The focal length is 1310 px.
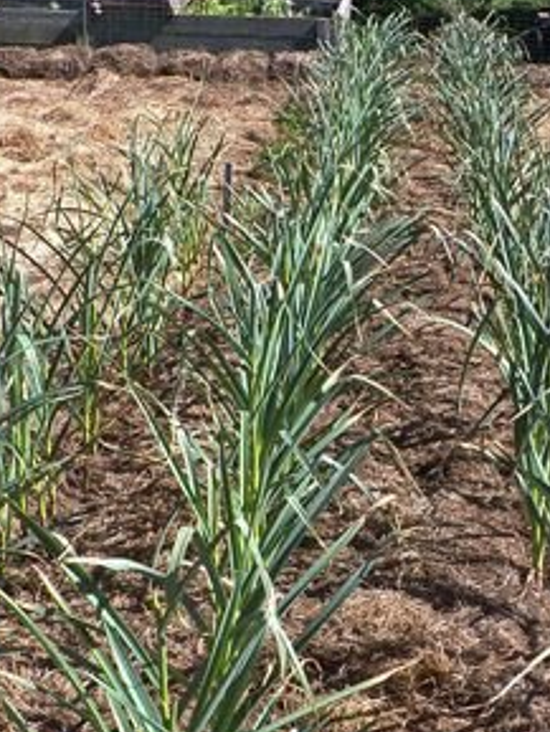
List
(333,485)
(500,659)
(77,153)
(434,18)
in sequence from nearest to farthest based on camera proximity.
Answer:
(333,485) < (500,659) < (77,153) < (434,18)

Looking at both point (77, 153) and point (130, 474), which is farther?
point (77, 153)

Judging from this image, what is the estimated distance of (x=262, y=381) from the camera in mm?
2064

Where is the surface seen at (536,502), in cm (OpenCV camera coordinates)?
(45, 23, 222)

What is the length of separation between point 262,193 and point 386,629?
1494 mm

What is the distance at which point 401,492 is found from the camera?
2.76 m

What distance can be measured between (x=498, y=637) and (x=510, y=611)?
0.10m

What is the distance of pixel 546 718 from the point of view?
1980mm

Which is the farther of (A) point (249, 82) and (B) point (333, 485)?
(A) point (249, 82)

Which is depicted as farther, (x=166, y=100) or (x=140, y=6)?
(x=140, y=6)

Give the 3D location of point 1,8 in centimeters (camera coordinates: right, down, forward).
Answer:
(-212, -275, 1057)

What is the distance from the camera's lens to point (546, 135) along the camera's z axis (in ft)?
24.4

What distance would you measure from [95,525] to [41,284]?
1939 millimetres

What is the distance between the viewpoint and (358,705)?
199cm

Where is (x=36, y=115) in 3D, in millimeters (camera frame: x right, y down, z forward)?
(-1382, -1442, 7837)

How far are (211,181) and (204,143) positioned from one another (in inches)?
39.3

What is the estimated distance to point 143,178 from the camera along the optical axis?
306 centimetres

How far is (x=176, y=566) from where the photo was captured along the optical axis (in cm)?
157

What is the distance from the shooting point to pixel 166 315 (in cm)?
291

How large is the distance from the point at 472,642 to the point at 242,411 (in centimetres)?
59

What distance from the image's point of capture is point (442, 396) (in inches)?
133

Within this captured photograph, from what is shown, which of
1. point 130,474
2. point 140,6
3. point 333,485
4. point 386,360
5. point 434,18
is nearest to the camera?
point 333,485

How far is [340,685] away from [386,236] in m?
1.13
